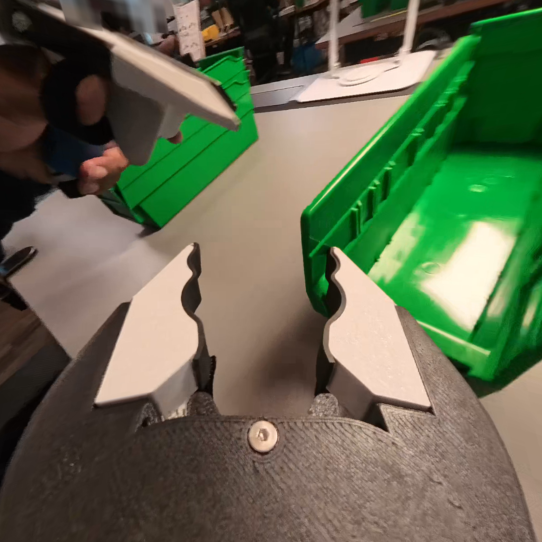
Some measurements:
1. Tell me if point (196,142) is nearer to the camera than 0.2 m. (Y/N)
N
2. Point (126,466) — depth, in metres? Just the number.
0.045
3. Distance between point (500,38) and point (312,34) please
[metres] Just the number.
5.001
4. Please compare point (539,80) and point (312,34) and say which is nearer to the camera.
point (539,80)
